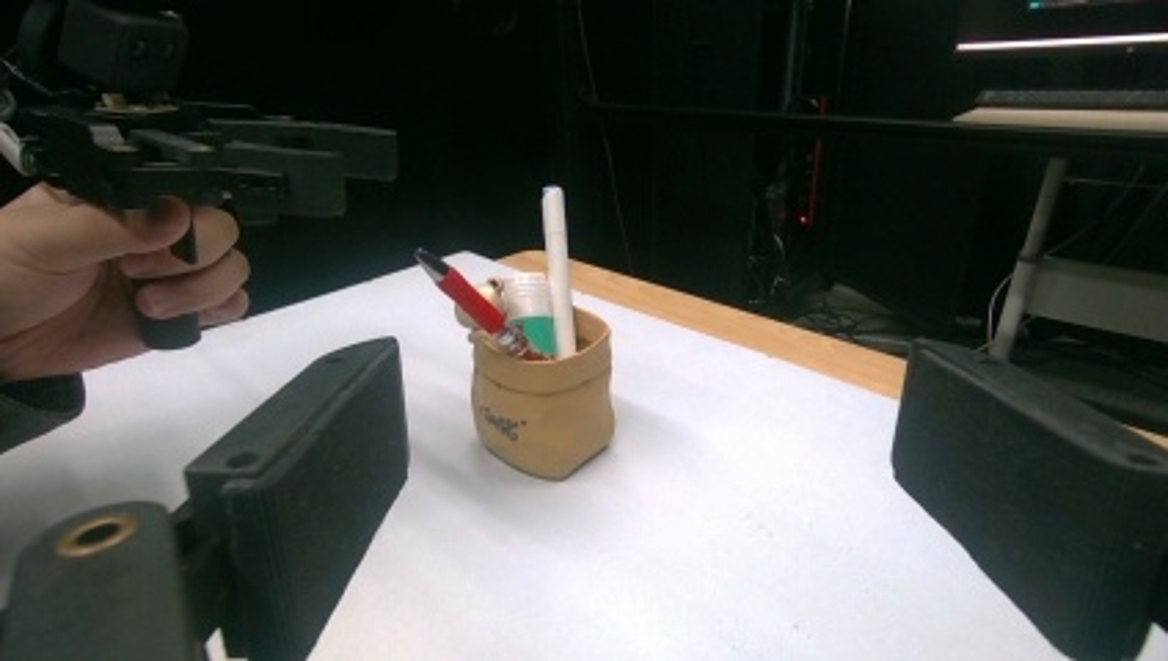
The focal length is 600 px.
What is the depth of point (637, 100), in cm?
147.8
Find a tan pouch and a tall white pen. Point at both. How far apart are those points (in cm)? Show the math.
Tan pouch: at (541, 400), depth ≈ 31.1 cm
Tall white pen: at (552, 194), depth ≈ 36.0 cm
Difference across the image ≈ 11.8 cm
Depth difference = 36.0 - 31.1 = 4.9 cm
Straight-line distance = sqrt(difference across the image^2 + depth difference^2) = sqrt(11.8^2 + 4.9^2) = 12.8 cm
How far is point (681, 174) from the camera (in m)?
1.58
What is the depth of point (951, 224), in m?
1.60
